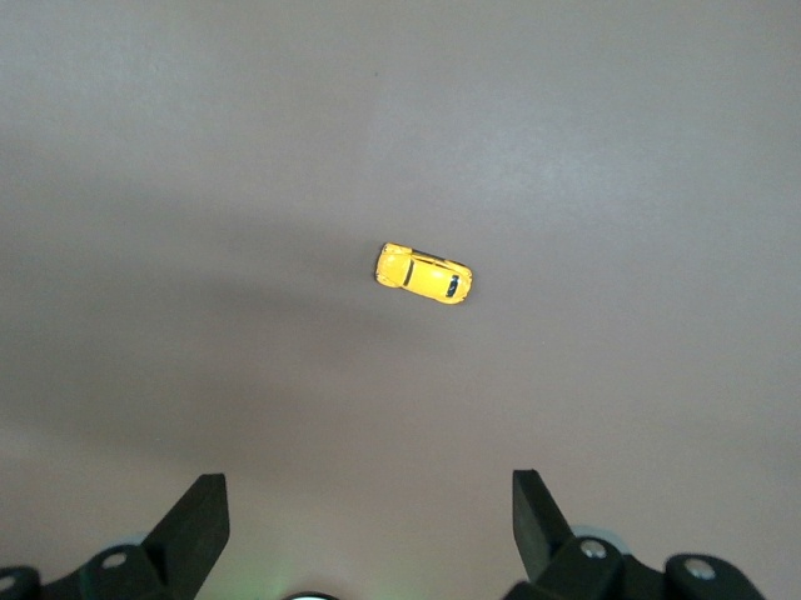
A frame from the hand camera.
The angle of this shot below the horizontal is 78 deg.
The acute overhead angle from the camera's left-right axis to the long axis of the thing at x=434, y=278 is 17 deg.
